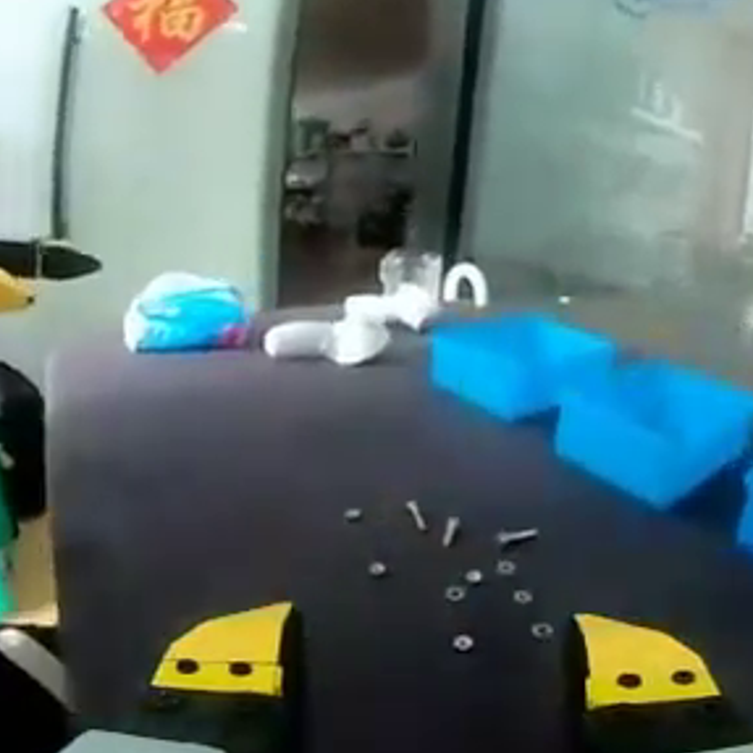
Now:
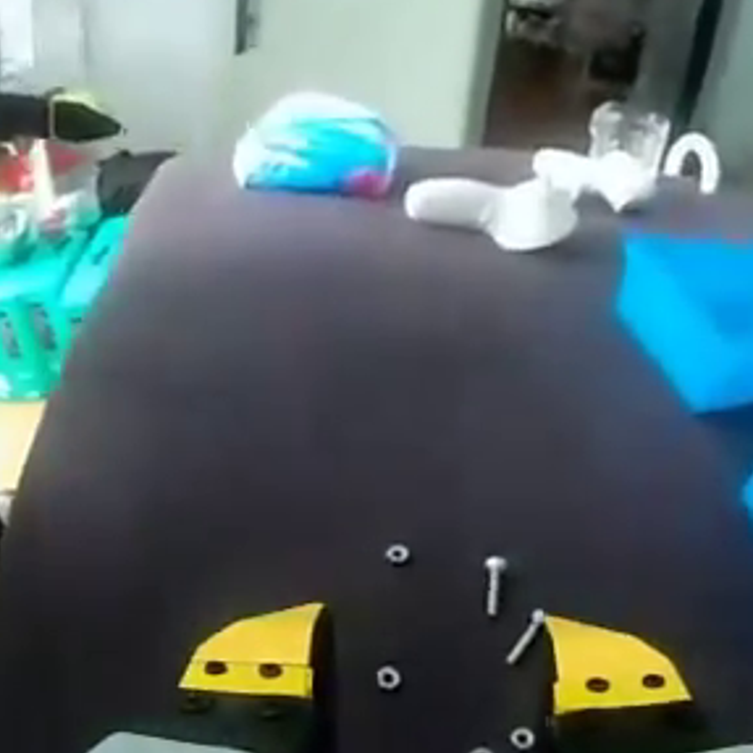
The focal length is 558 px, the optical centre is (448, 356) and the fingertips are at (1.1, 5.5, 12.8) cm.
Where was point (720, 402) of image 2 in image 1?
[522, 411]
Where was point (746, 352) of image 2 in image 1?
[529, 371]
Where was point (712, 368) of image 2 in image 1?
[510, 389]
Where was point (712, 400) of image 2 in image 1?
[516, 411]
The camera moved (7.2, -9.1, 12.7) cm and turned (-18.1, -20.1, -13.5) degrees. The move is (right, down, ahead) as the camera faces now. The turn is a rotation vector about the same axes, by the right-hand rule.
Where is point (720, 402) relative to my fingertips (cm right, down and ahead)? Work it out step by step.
In image 1: (522, 411)
Lens distortion: large, but it has little effect on this depth
With the camera's turn undone = (522, 411) rotated by (18.1, 20.1, 13.5) degrees = (748, 272)
Parallax in y = 272 - 402 = -130 px
Pixels from centre = 272 - 356 = -84 px
Depth = (focal length * move down - pixels from centre * move ahead) / parallax = (558 * (-9.1) - (-84) * 12.7) / (-130) = (-5077.8 - (-1066.8)) / (-130) = -4011 / (-130) = 30.9 cm
Right of the camera: about 16.5 cm
Down from the camera: about 2.8 cm
Offset = (right, down, depth) - fingertips = (16.5, 2.8, 30.9) - (1.1, 5.5, 12.8) = (15.4, -2.7, 18.1) cm
Between the fingers? no
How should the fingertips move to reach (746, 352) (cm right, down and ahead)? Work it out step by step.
In image 1: (529, 371)
Lens distortion: large, but it has little effect on this depth
With the camera's turn undone = (529, 371) rotated by (18.1, 20.1, 13.5) degrees = (773, 229)
Parallax in y = 229 - 352 = -123 px
Pixels from centre = 229 - 356 = -127 px
Depth = (focal length * move down - pixels from centre * move ahead) / parallax = (558 * (-9.1) - (-127) * 12.7) / (-123) = (-5077.8 - (-1612.9)) / (-123) = -3464.9 / (-123) = 28.2 cm
Right of the camera: about 16.8 cm
Down from the camera: about -0.2 cm
Offset = (right, down, depth) - fingertips = (16.8, -0.2, 28.2) - (1.1, 5.5, 12.8) = (15.7, -5.7, 15.4) cm
Between the fingers? no
